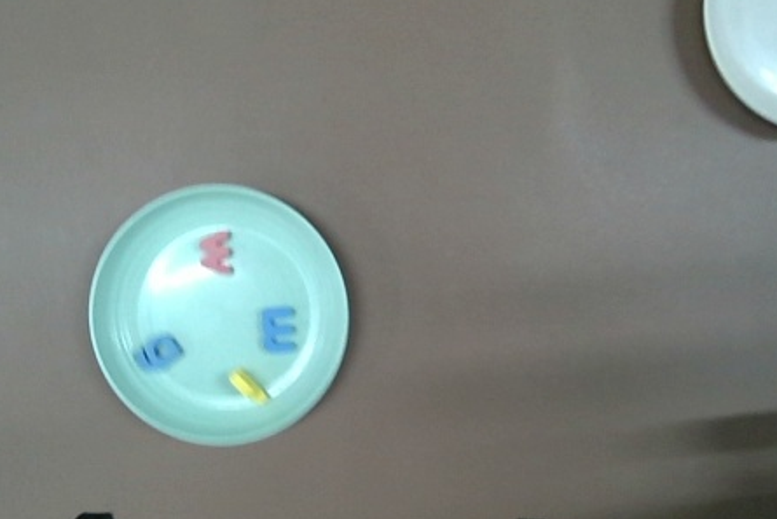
> depth from camera for the pale mint-green round plate
Roughly 54.1 cm.
> What does the pale mint-green round plate measure across?
Roughly 20.0 cm.
> Range to the small yellow hooked lowercase letter?
Roughly 53.4 cm.
